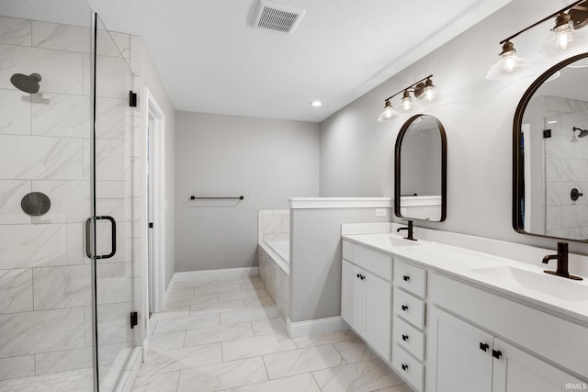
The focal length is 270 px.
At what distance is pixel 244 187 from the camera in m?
4.15

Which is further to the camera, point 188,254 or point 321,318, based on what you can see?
point 188,254

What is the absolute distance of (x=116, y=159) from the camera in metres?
1.82

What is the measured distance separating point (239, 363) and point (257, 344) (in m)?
0.26

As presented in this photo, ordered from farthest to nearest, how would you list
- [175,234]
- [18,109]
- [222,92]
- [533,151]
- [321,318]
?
[175,234]
[222,92]
[321,318]
[533,151]
[18,109]

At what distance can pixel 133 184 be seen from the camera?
2012mm

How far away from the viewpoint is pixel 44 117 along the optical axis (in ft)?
4.19

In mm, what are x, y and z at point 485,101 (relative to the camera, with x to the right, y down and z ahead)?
(1227, -606, 1762)

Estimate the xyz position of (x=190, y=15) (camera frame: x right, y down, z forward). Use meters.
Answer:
(-0.67, -1.18, 1.79)

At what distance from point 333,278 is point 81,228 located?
188cm

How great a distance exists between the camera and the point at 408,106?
2311mm

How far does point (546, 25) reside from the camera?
1449mm

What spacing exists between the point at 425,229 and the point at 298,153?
8.36 ft

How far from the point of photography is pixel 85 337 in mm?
1502

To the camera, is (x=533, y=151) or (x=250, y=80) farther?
(x=250, y=80)

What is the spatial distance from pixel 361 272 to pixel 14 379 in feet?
6.69

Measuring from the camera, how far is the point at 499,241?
1.66 metres

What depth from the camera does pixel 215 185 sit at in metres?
4.02

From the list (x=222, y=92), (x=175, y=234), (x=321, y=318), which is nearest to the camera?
(x=321, y=318)

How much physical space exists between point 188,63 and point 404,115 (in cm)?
200

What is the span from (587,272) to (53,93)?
2.67 meters

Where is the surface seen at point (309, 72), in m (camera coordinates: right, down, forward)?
(0.14, -1.17, 2.62)

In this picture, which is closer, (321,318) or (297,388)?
(297,388)
